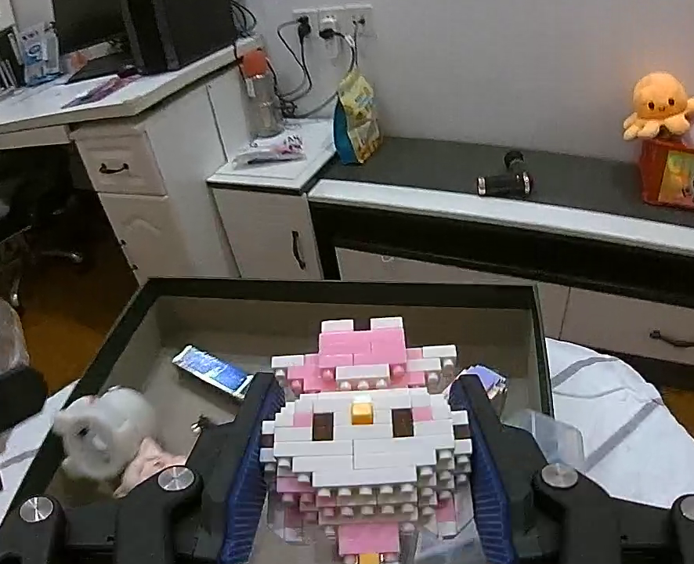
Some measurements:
Judge whether the point at (x=299, y=193) lies more than 200 cm away from the camera. Yes or no? Answer: No.
The point at (x=505, y=220) vs the point at (x=373, y=407): how much deeper into the scene is the first? Answer in centimetres. No need to be exact. Answer: About 87 cm.
What depth would a depth sensor at the camera report for the point at (x=401, y=183)? Answer in centimetres. No need to be exact. Answer: About 115 cm.
Pick the nearer of the point at (x=132, y=239) and the point at (x=525, y=12). Answer: The point at (x=525, y=12).
How far from the point at (x=412, y=147) is the point at (x=132, y=239)? Answer in centimetres. No need to be exact. Answer: About 85 cm.
From where this photo was taken, how far away is the point at (x=412, y=147)? Answer in centimetres. No need to be exact. Answer: About 130 cm.
I'd like to know the distance between the point at (x=299, y=193) and the point at (x=525, y=12). Answer in centimetres. No need to be exact. Answer: About 73 cm.
